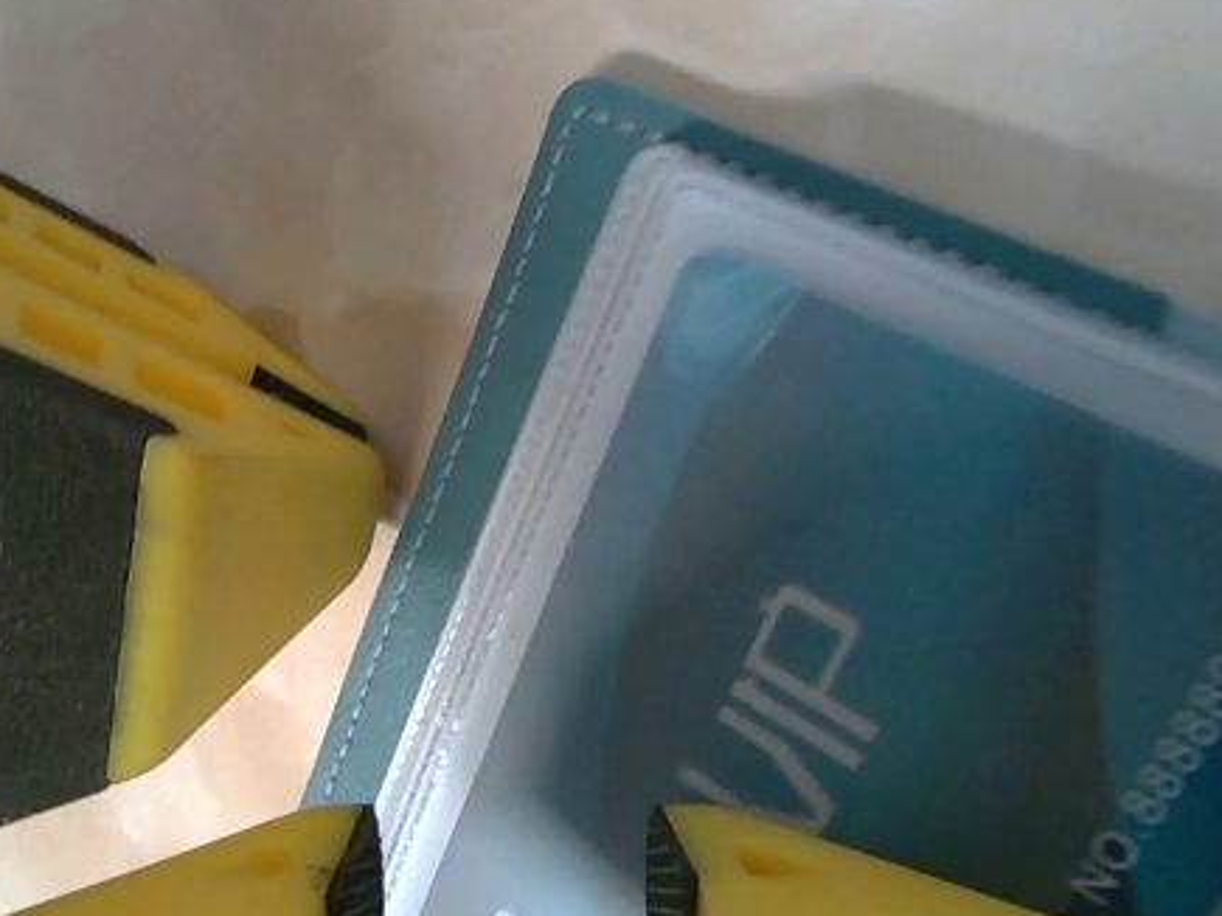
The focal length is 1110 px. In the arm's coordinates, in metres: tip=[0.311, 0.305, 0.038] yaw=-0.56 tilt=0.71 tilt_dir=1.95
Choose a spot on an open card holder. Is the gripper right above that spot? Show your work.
Open card holder: at (453, 515)
Spot straight below the gripper: (581, 817)
Gap right in the image ≈ -0.016 m
Gap up in the image ≈ 0.026 m
Image right, in the arm's axes = (cos(yaw), sin(yaw)) = (cos(-0.56), sin(-0.56)) = (0.847, -0.531)
Image up, in the arm's axes = (-sin(yaw), cos(yaw)) = (0.531, 0.847)
Move = gap right × image right + gap up × image up = -0.016 × (0.847, -0.531) + 0.026 × (0.531, 0.847) = (0.000, 0.031) m
Target = tip + move = (0.311, 0.305) + (0.000, 0.031) = (0.311, 0.336) m
Distance to move = √(0.000² + 0.031²) = 0.031 m
Lined up (within 0.02 m)? 0.031 ≥ 0.02, so no
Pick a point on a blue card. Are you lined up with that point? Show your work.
Blue card: at (959, 627)
Spot straight below the gripper: (581, 817)
Gap right in the image ≈ 0.033 m
Gap up in the image ≈ 0.022 m
Image right, in the arm's axes = (cos(yaw), sin(yaw)) = (cos(-0.56), sin(-0.56)) = (0.847, -0.531)
Image up, in the arm's axes = (-sin(yaw), cos(yaw)) = (0.531, 0.847)
Move = gap right × image right + gap up × image up = 0.033 × (0.847, -0.531) + 0.022 × (0.531, 0.847) = (0.040, 0.001) m
Target = tip + move = (0.311, 0.305) + (0.040, 0.001) = (0.351, 0.306) m
Distance to move = √(0.040² + 0.001²) = 0.040 m
Lined up (within 0.02 m)? 0.040 ≥ 0.02, so no
